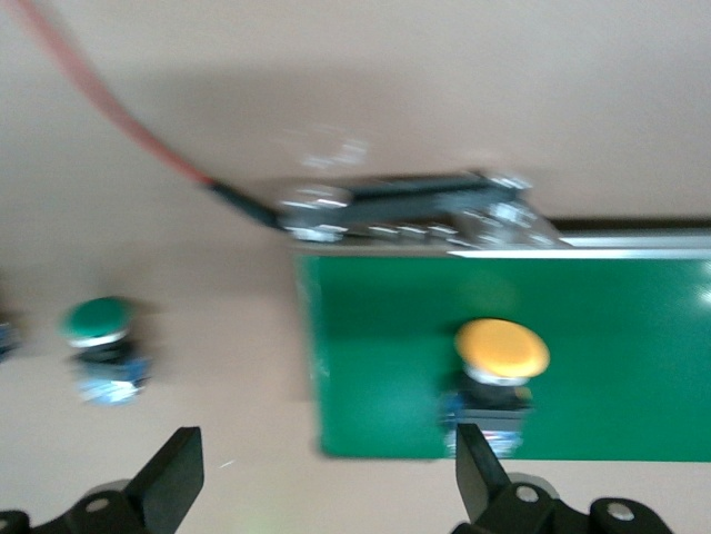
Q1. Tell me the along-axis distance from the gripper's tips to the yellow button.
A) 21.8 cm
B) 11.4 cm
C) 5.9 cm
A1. C

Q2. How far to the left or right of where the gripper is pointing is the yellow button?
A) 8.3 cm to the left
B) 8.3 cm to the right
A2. B

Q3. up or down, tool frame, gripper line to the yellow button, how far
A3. 1.8 cm up.

